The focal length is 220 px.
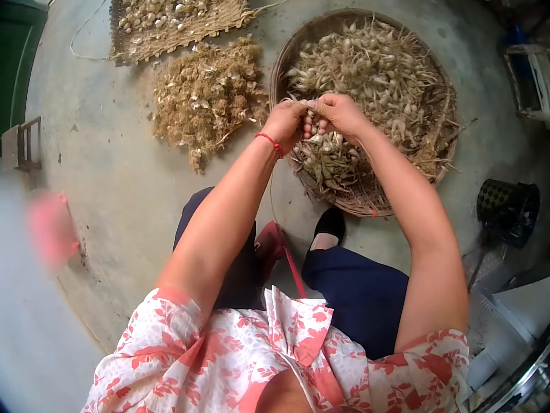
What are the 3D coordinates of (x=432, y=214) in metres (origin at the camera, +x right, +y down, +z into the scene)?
(0.222, 0.012, 0.253)

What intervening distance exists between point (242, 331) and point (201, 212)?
16.6 centimetres

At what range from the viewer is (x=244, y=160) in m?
0.320

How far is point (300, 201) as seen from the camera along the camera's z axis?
2.006 feet

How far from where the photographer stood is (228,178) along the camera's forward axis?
31.0cm

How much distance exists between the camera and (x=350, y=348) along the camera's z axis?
21.2 cm

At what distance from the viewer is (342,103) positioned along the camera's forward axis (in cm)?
34.1

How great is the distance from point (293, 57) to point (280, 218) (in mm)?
443

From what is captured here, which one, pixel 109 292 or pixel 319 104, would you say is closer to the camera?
pixel 319 104

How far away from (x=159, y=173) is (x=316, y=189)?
0.446m

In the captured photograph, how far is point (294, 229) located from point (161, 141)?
18.09 inches

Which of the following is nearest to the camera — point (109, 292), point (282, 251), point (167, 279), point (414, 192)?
point (167, 279)

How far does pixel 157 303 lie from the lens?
191 millimetres

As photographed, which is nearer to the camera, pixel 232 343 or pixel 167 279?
pixel 232 343

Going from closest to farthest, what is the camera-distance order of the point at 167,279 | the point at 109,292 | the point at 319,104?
the point at 167,279, the point at 319,104, the point at 109,292

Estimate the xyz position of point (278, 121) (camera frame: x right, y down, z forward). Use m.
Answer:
(0.005, -0.138, 0.337)

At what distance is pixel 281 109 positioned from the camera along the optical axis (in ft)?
1.135

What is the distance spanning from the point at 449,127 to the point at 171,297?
809mm

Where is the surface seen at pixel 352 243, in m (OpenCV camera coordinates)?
(0.243, 0.116, 0.653)

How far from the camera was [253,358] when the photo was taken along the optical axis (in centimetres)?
17.9

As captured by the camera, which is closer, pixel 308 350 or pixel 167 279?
pixel 308 350

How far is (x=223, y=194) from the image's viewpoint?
298 millimetres

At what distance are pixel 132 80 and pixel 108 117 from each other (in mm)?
146
